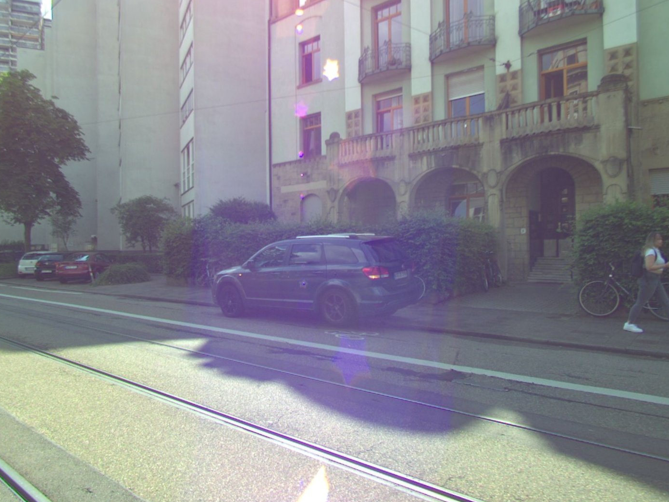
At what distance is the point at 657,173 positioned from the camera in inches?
562

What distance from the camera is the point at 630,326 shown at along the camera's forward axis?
8.17m

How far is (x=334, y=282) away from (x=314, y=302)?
61cm

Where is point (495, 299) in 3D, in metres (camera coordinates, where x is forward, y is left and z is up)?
(12.13, -3.92, -1.15)

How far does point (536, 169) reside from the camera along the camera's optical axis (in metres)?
15.5

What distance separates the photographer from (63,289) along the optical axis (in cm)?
1880

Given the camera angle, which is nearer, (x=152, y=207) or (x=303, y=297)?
(x=303, y=297)

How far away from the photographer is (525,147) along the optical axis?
14.2 m

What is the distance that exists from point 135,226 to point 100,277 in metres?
9.23

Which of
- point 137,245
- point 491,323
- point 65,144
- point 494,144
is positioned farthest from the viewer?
point 137,245

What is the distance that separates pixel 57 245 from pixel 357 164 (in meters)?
35.4

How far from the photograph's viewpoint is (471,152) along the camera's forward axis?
15.2m

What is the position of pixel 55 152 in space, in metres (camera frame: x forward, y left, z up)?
(30.25, 18.44, 6.36)

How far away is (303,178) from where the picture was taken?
72.4ft

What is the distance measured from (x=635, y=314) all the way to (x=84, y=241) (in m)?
44.4

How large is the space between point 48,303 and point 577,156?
15476mm

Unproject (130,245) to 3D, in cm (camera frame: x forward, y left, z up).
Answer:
(3254, 1424, 34)

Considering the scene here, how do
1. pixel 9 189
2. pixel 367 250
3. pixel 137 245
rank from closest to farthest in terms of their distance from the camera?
pixel 367 250 → pixel 9 189 → pixel 137 245

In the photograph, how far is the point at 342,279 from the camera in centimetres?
867

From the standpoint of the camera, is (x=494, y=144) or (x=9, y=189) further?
(x=9, y=189)

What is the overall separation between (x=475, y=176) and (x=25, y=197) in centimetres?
2420

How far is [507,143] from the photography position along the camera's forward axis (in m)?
14.5
